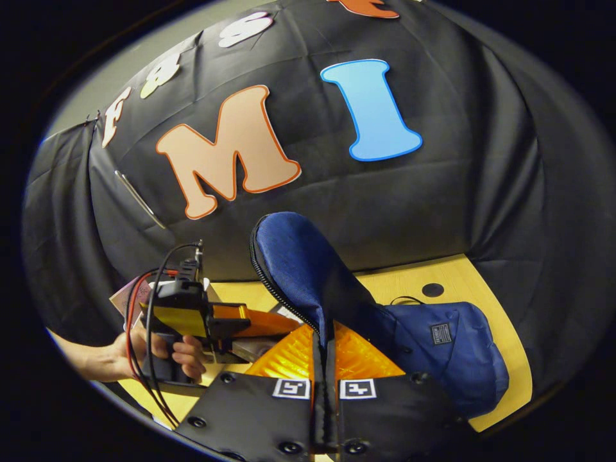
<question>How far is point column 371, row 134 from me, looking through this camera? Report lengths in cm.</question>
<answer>about 36.1 centimeters</answer>
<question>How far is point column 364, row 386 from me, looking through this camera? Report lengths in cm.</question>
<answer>about 5.9 centimeters</answer>
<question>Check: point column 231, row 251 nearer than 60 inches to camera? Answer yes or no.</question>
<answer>yes</answer>
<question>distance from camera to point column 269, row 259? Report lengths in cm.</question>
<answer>about 12.4 centimeters</answer>
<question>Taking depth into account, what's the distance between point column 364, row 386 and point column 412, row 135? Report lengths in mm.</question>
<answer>about 448 millimeters</answer>
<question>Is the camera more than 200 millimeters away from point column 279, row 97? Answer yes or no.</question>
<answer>yes</answer>
